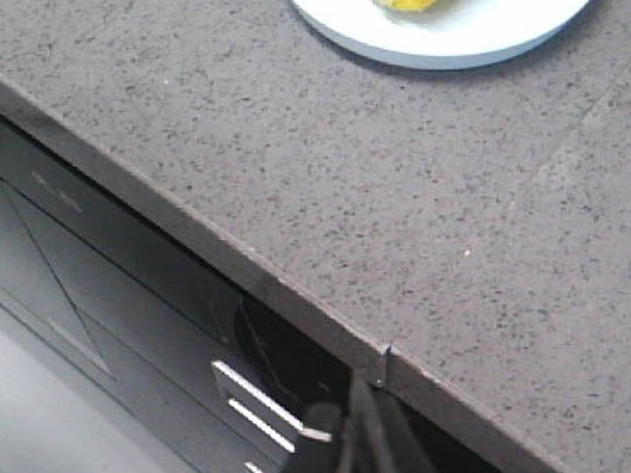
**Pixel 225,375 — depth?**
599 millimetres

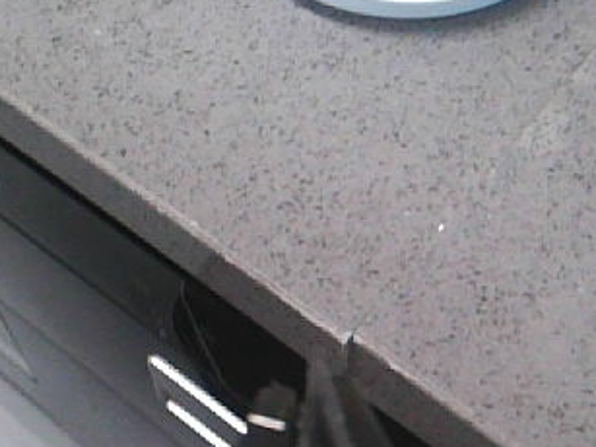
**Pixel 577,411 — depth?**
328 millimetres

